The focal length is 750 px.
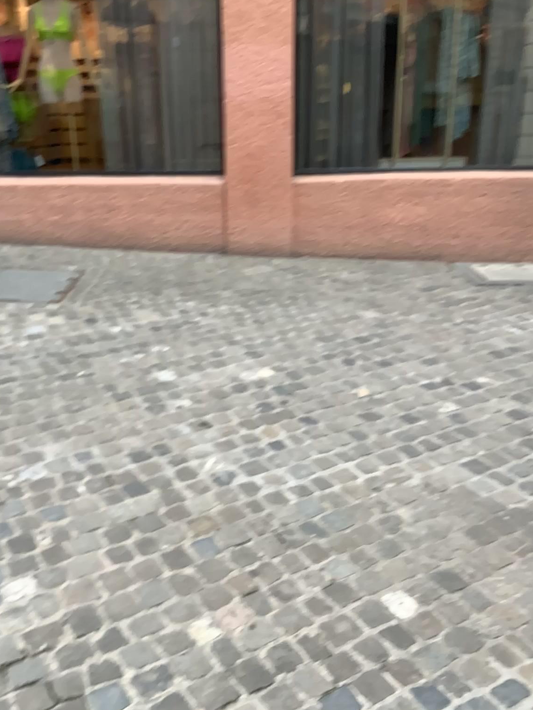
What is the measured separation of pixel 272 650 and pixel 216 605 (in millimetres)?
231

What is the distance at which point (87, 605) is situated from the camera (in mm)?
2112

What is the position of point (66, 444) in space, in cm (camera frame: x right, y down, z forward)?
(-78, 35, 291)

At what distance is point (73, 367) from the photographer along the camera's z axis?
355 centimetres

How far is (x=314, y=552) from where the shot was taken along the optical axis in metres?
2.36

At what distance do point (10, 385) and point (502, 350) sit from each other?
2.43m

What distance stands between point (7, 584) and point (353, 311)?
106 inches

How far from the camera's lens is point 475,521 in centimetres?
252

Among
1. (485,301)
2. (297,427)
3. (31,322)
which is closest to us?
(297,427)

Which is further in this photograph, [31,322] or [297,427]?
[31,322]

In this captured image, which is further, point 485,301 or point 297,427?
point 485,301

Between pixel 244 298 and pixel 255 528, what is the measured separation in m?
2.30

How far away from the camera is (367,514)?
8.38 feet

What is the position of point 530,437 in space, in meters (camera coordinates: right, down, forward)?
(1.08, 0.34, 3.04)

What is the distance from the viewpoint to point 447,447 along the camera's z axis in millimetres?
2962

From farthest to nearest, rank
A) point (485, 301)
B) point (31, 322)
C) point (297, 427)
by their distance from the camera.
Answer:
1. point (485, 301)
2. point (31, 322)
3. point (297, 427)

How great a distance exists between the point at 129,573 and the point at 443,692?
954mm

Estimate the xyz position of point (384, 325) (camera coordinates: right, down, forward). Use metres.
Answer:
(0.65, -0.16, 4.15)

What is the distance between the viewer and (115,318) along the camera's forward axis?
4.18 m

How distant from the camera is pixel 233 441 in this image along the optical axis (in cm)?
297

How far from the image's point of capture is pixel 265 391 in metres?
3.37

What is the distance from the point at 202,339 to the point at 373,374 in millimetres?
927
